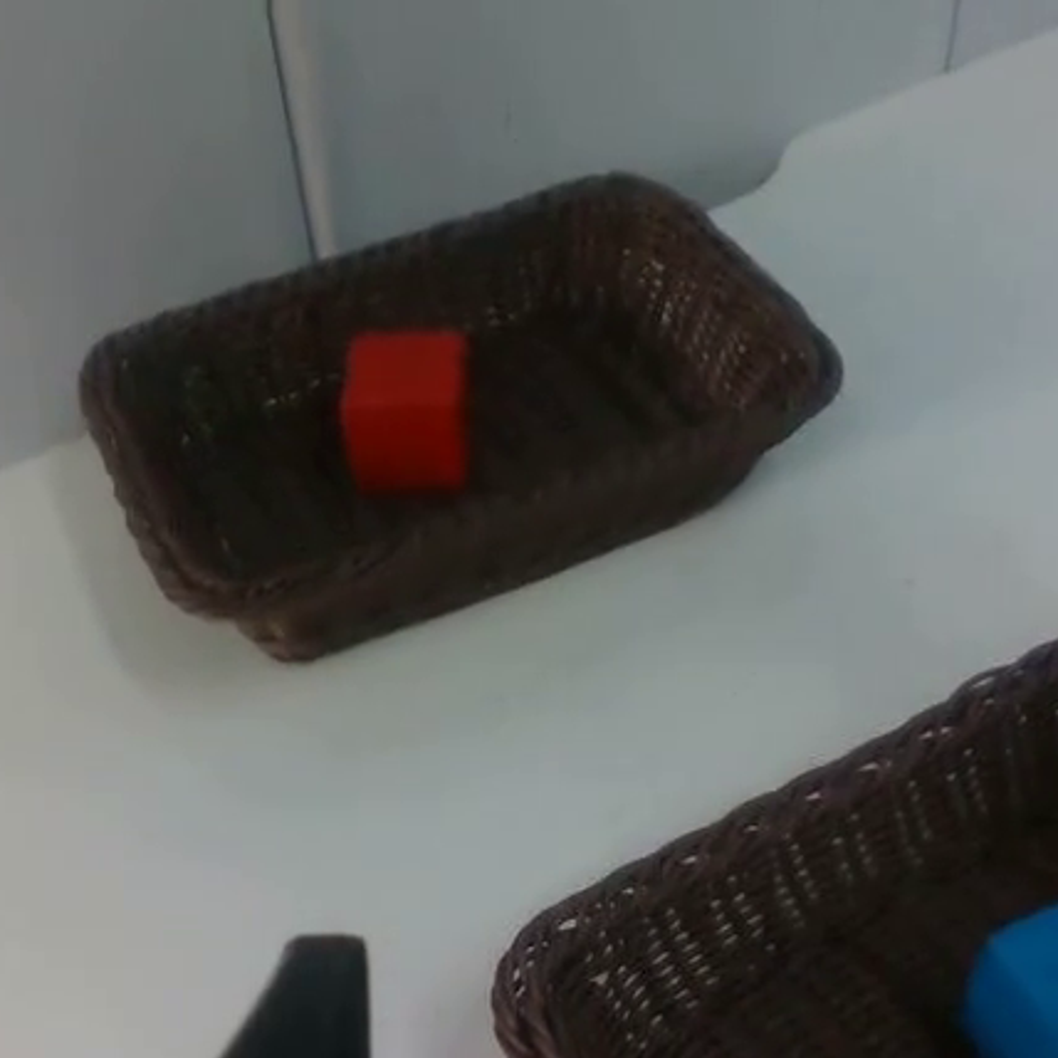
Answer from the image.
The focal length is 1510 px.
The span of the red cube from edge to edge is 5.1 centimetres.
